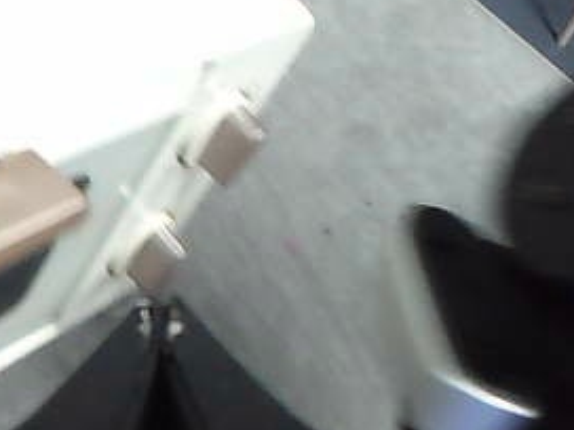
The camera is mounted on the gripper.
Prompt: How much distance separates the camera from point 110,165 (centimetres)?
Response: Approximately 32.9 cm.

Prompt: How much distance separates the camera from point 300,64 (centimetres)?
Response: Approximately 73.9 cm.

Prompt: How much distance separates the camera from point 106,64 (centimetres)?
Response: Approximately 28.6 cm.

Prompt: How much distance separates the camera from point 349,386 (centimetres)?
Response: Approximately 54.6 cm.

